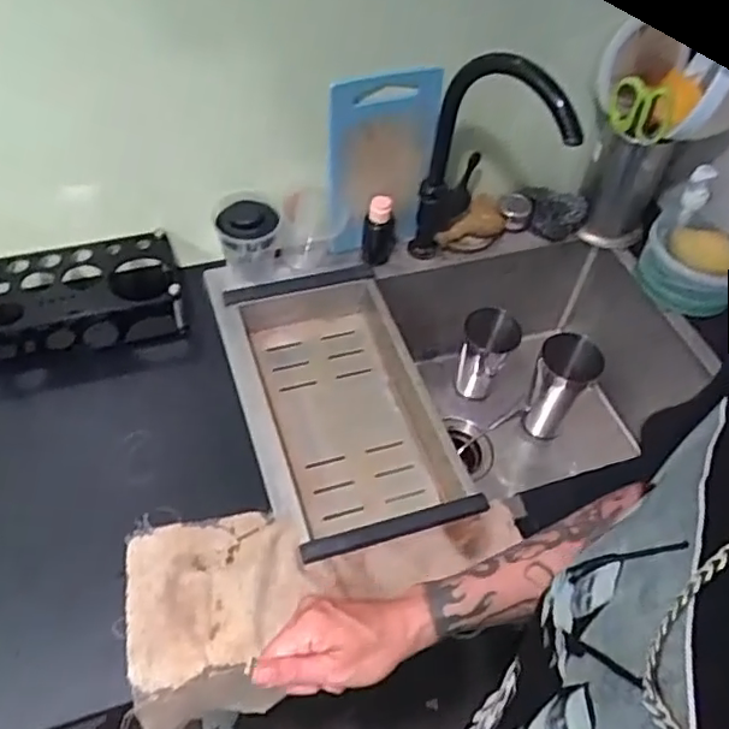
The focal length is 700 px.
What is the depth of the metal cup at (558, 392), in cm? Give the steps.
Edge pixels: (593, 341), (525, 432)
Actual size ≈ 16.6 cm
Size in the image = √((593 - 525)² + (432 - 341)²) = 114 px
Depth = focal length · actual size / size in the image = 700 · 16.6 / 114 = 101.9 cm
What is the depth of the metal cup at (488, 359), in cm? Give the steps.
Edge pixels: (495, 307), (479, 400)
Actual size ≈ 14.6 cm
Size in the image = √((495 - 479)² + (400 - 307)²) = 94 px
Depth = focal length · actual size / size in the image = 700 · 14.6 / 94 = 108.7 cm
